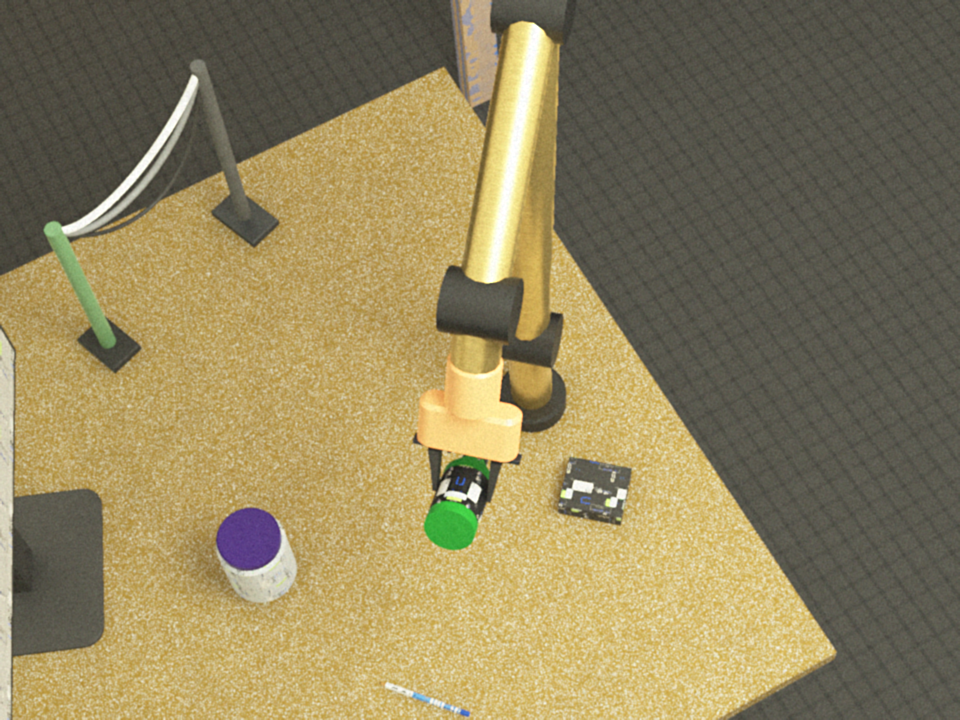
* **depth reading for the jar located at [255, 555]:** 2.3 meters
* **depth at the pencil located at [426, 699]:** 2.3 meters
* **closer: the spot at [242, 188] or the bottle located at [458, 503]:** the bottle located at [458, 503]
